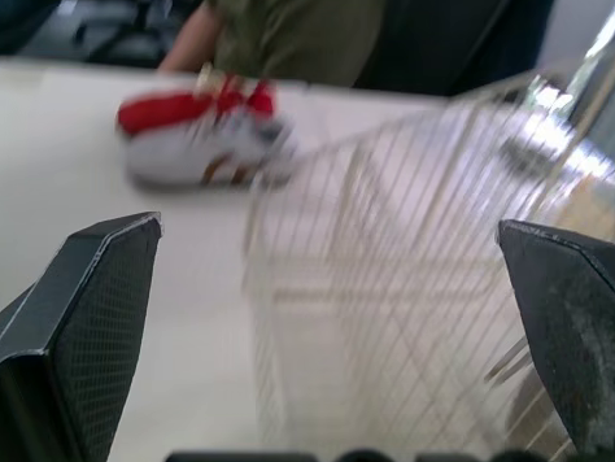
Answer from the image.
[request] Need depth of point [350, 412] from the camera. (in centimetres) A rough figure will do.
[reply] 31 centimetres.
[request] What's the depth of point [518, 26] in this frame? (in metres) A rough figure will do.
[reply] 0.91 metres.
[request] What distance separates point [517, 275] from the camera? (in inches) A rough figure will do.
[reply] 4 inches.
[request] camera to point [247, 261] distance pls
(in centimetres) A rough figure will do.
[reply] 40 centimetres.
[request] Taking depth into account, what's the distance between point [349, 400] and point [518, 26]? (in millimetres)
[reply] 837 millimetres.
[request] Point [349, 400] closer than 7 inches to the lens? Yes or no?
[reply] No.
